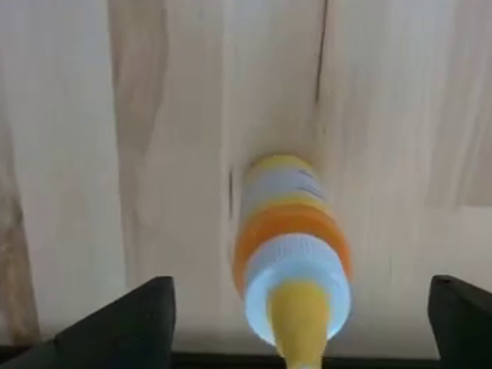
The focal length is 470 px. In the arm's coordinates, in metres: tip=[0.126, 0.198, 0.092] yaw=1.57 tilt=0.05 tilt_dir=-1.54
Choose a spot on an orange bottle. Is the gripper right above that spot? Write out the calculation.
Orange bottle: at (289, 259)
Going straight down, the gripper lands at: (313, 279)
Offset right in the picture ≈ -0.006 m
Offset up in the picture ≈ 0.004 m
Picture right, in the arm's axes = (cos(yaw), sin(yaw)) = (cos(1.57), sin(1.57)) = (0.001, 1.000)
Picture up, in the arm's axes = (-sin(yaw), cos(yaw)) = (-1.000, 0.001)
Move = offset right × picture right + offset up × picture up = -0.006 × (0.001, 1.000) + 0.004 × (-1.000, 0.001) = (-0.004, -0.006) m
New position = tip + move = (0.126, 0.198) + (-0.004, -0.006) = (0.122, 0.192) m
Length of the move = √((-0.004)² + (-0.006)²) = 0.007 m
Lined up (within 0.02 m)? 0.007 < 0.02, so yes
